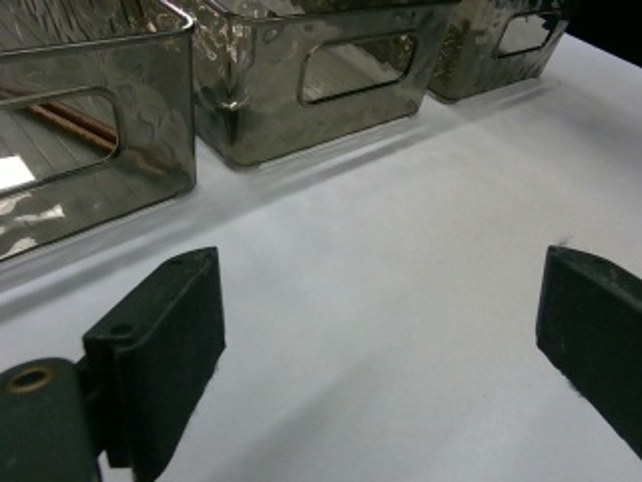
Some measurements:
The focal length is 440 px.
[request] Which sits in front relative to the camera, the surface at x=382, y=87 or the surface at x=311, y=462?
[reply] The surface at x=311, y=462.
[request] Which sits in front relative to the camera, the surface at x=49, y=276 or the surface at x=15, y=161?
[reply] The surface at x=49, y=276.
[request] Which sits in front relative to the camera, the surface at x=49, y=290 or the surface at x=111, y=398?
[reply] The surface at x=111, y=398.
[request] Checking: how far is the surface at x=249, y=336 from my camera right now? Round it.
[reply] About 6 inches.
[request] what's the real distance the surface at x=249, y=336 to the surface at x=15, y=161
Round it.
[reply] About 6 inches.
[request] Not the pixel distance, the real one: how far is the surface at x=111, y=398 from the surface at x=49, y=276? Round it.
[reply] About 5 inches.
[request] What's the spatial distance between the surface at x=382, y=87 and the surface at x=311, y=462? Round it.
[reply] About 8 inches.
